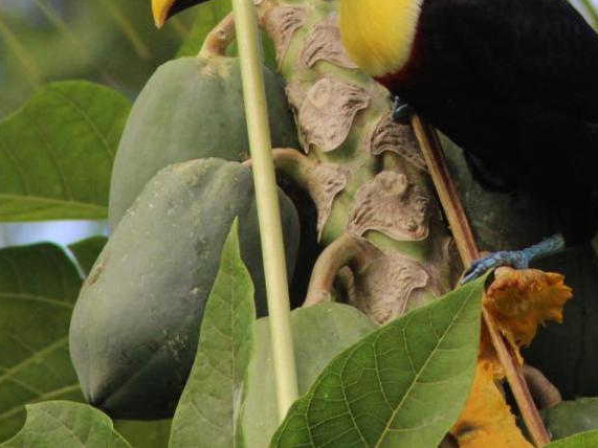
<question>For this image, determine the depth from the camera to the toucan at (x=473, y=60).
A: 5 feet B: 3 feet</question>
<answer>A: 5 feet</answer>
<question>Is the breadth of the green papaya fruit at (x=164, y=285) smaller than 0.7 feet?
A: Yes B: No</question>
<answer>A: Yes</answer>
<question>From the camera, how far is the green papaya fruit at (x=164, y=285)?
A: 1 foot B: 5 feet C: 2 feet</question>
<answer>B: 5 feet</answer>
